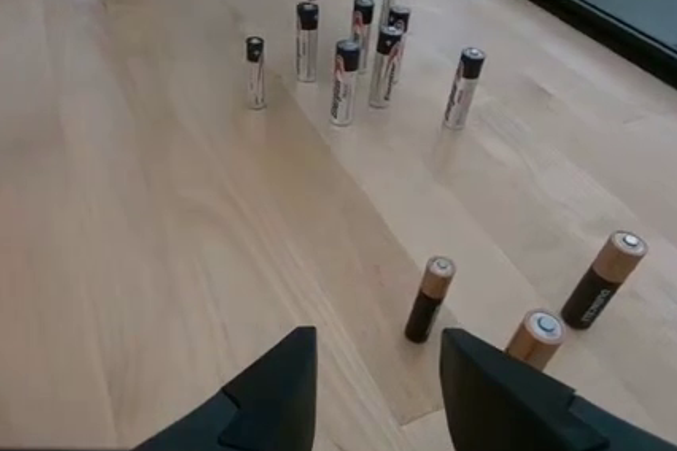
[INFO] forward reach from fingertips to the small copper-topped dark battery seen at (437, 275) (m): 0.070
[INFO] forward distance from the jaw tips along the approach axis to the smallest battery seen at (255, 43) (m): 0.217
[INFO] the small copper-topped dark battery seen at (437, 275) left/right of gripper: right
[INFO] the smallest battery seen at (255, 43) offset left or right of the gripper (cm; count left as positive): +5.6
